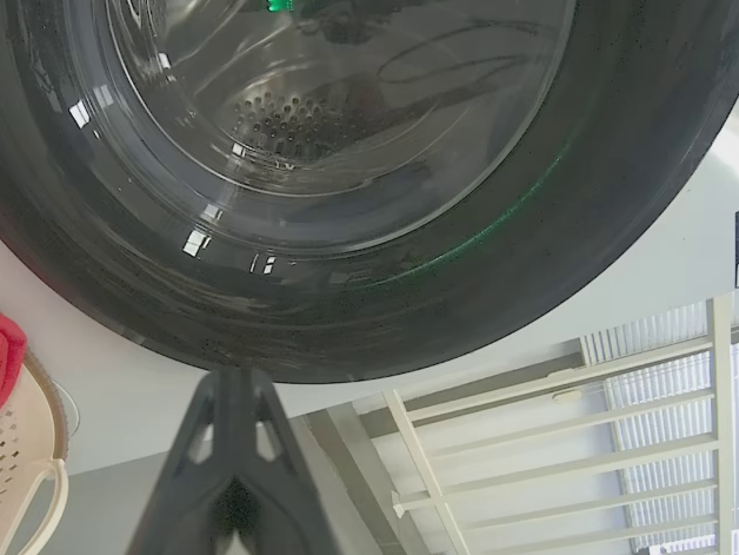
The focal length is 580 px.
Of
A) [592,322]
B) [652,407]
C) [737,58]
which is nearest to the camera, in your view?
[737,58]

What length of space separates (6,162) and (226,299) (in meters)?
0.174

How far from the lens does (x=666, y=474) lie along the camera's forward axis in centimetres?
172.6

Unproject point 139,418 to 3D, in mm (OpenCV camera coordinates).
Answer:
(-213, 135, 509)

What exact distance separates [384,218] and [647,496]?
1625mm

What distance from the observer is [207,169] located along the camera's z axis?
0.410 meters

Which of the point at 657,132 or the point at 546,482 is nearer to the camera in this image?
the point at 657,132

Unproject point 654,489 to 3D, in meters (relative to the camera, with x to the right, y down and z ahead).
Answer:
(0.747, 0.569, 1.716)

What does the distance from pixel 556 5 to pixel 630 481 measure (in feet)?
5.516

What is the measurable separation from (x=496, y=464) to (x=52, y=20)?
166.2 centimetres

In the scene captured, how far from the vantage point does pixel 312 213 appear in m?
0.422

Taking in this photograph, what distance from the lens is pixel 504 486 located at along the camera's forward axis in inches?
69.30

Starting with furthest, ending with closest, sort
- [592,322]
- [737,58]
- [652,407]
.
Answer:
1. [652,407]
2. [592,322]
3. [737,58]

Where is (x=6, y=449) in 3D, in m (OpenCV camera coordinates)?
(-0.313, 0.152, 0.444)

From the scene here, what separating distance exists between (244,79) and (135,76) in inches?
3.01

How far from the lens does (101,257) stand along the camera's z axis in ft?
1.209

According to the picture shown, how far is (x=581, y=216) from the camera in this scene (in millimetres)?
382

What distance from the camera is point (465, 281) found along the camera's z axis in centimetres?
40.7

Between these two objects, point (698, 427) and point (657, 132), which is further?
point (698, 427)

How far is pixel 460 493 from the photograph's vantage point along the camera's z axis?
178.0 cm

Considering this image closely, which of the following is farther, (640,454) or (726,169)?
(640,454)

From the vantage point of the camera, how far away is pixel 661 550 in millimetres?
1857

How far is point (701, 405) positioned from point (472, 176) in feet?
4.827
